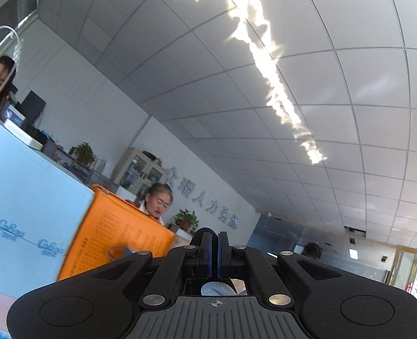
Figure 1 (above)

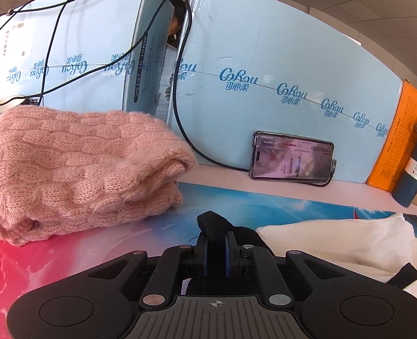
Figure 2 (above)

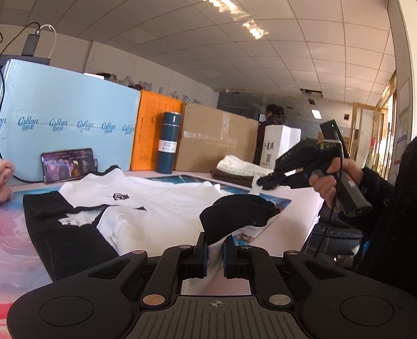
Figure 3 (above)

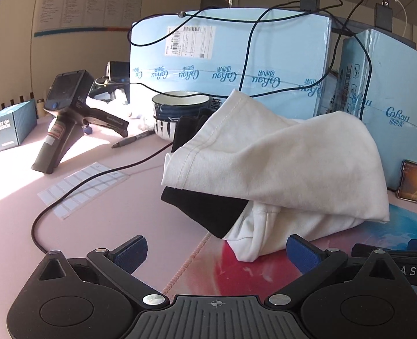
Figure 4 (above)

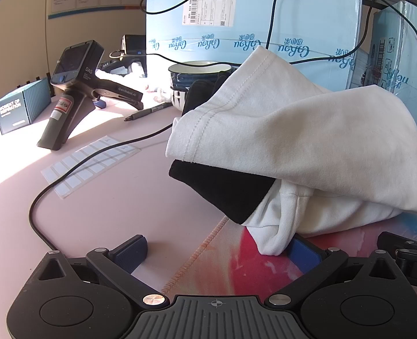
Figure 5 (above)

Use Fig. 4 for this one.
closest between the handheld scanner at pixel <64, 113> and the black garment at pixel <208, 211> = The black garment
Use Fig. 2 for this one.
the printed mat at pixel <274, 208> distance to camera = 0.26 meters
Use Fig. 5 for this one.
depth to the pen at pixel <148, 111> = 0.38 meters
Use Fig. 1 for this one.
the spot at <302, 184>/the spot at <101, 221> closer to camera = The spot at <101, 221>
